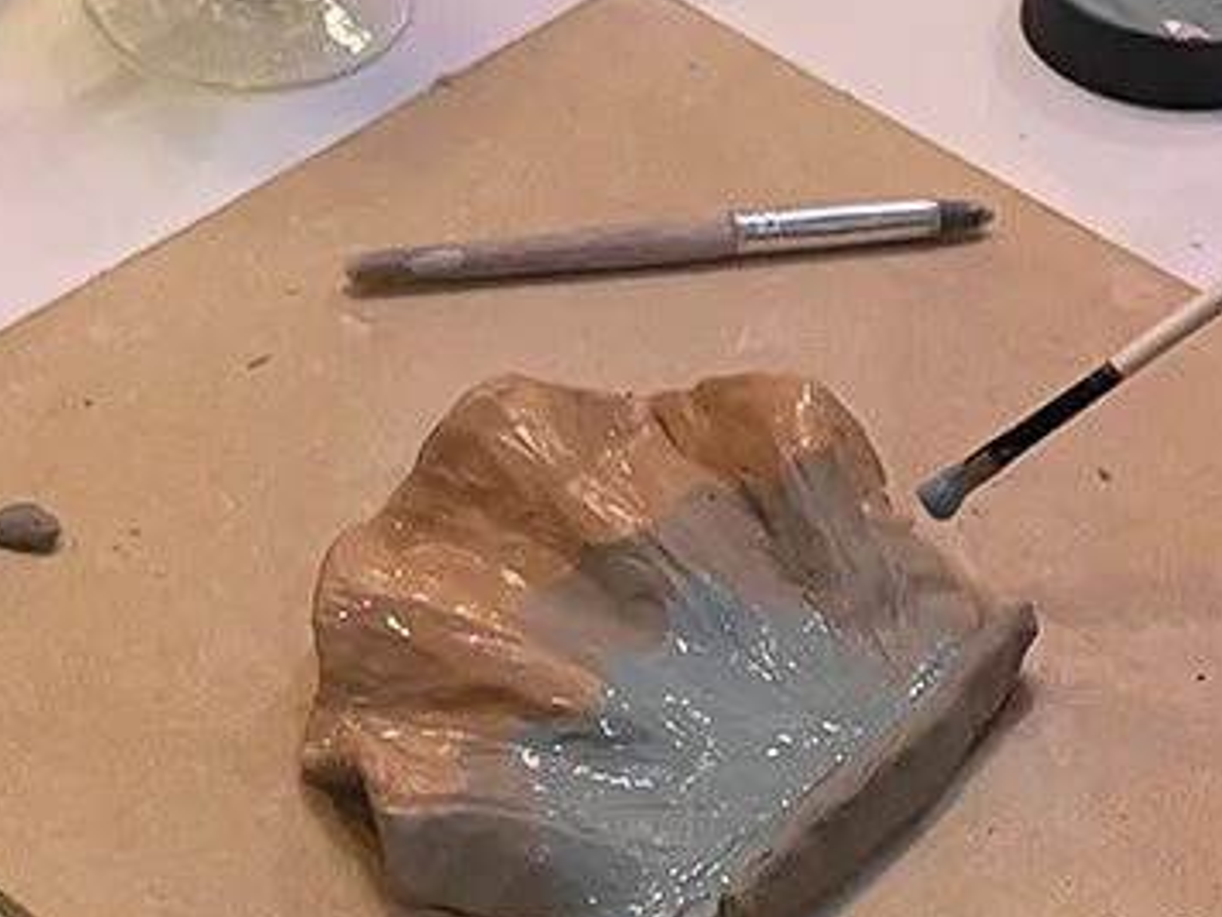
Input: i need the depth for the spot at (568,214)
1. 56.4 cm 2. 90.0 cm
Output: 2
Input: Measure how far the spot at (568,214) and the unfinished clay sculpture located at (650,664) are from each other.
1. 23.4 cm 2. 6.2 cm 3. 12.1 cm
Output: 3
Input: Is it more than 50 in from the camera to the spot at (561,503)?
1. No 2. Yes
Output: 1
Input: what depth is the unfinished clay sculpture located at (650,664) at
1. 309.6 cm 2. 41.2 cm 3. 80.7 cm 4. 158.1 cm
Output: 3
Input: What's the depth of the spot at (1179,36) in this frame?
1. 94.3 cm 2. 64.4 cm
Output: 1
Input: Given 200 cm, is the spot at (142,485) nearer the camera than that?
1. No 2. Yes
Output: 2
